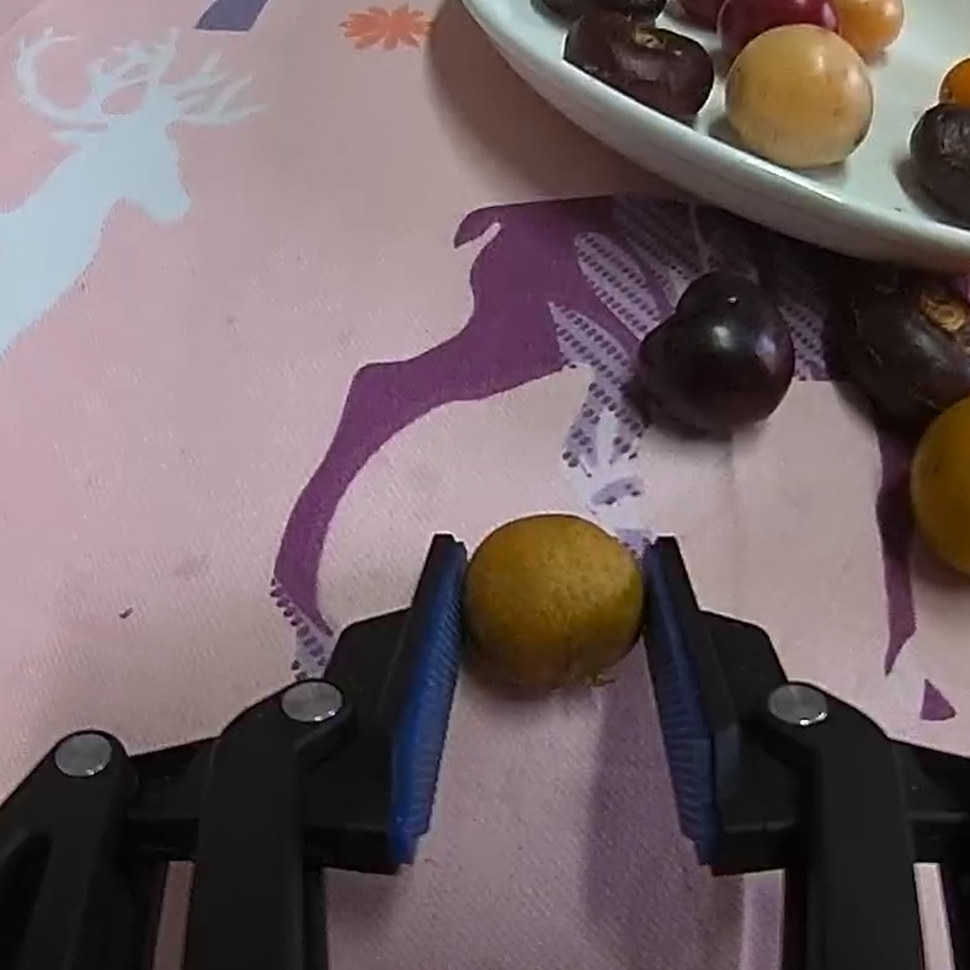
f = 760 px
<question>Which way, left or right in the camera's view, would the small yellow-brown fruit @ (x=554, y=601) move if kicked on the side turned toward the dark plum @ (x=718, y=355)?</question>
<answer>left</answer>
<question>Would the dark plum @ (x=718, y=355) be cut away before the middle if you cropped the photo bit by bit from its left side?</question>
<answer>no</answer>
